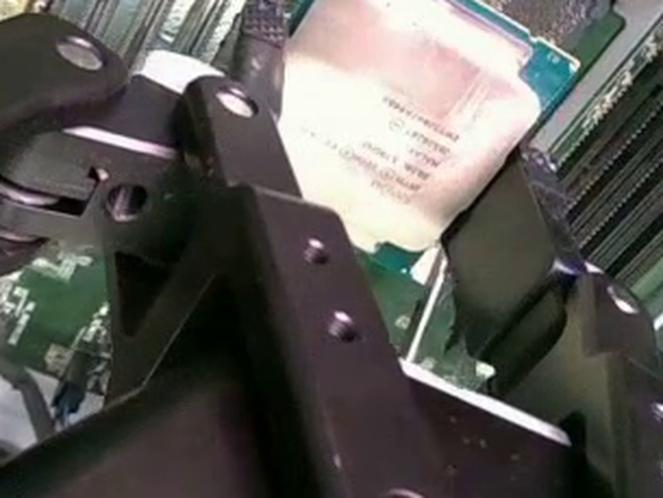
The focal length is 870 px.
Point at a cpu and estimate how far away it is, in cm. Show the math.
Position in the image: (427, 127)
Endpoints: (286, 42), (496, 170)
Size in pixels = sqrt((496 - 286)**2 + (170 - 42)**2) = 246 px
Actual size ~ 4.2 cm
Depth = focal length * actual size / size in pixels = 870 * 4.2 / 246 = 14.9 cm
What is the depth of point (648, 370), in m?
0.107
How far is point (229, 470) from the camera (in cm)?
6.8
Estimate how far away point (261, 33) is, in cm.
13.3
